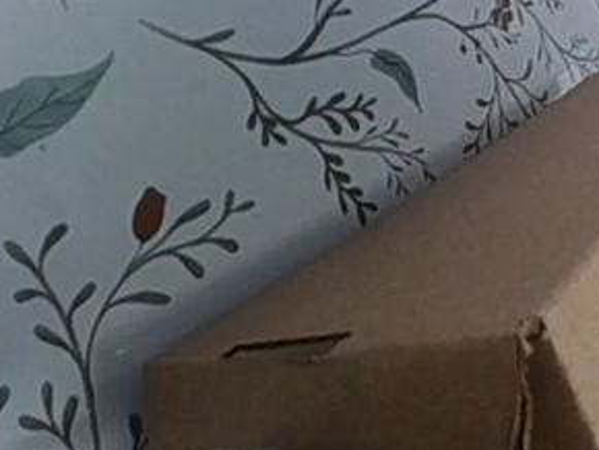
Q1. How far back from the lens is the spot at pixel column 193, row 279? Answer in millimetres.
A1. About 155 millimetres

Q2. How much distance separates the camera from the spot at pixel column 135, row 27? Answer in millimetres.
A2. About 139 millimetres

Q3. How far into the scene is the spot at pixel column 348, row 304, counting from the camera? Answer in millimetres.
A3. About 118 millimetres

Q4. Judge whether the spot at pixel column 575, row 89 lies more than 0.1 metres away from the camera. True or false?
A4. True

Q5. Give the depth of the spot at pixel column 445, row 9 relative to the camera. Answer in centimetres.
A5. About 21.8 centimetres

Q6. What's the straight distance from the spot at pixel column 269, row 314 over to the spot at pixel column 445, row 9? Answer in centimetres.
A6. About 13.0 centimetres

